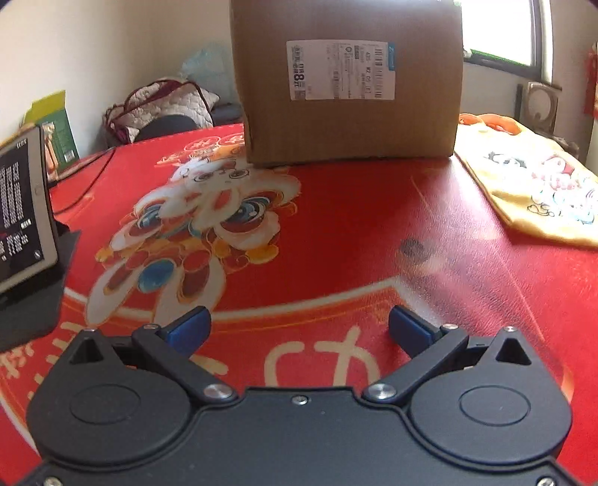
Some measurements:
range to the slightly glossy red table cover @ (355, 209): 26 centimeters
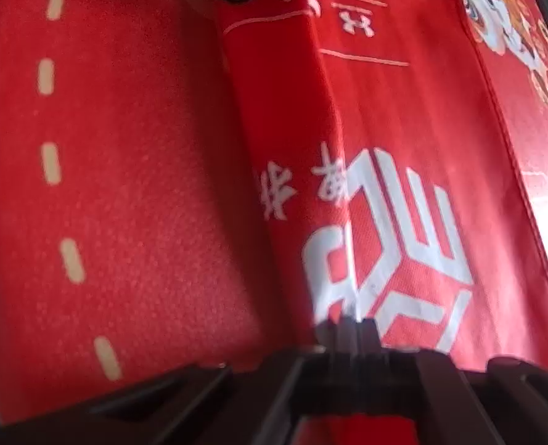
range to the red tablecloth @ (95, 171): 13 centimeters
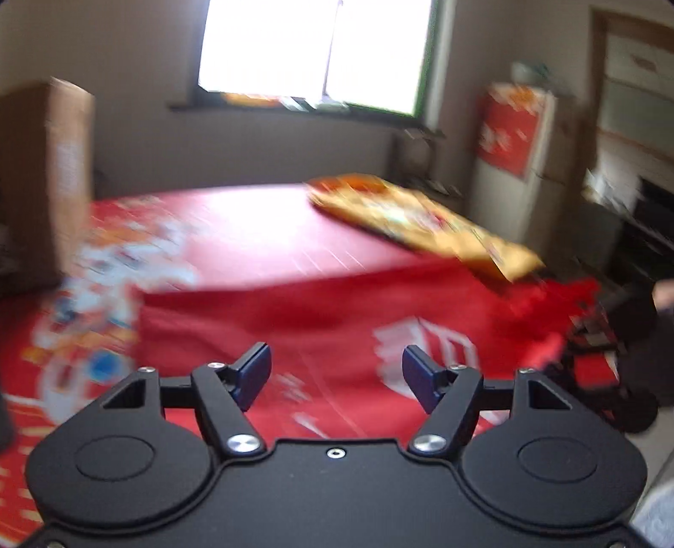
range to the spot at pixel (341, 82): 153 centimeters
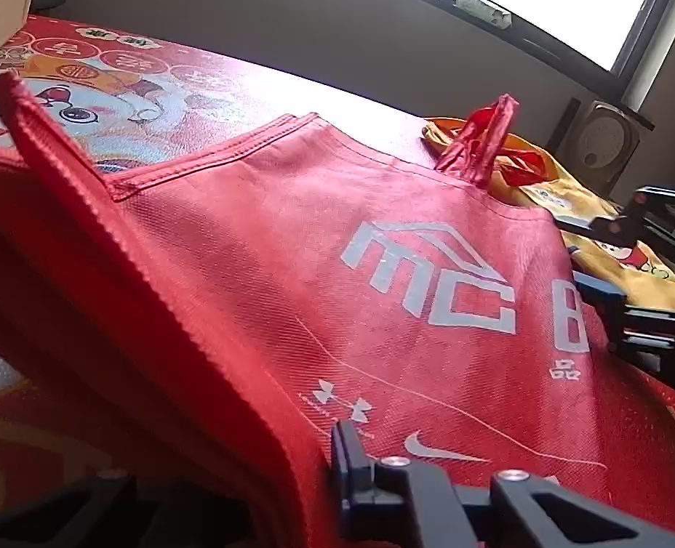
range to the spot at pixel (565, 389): 22 centimeters
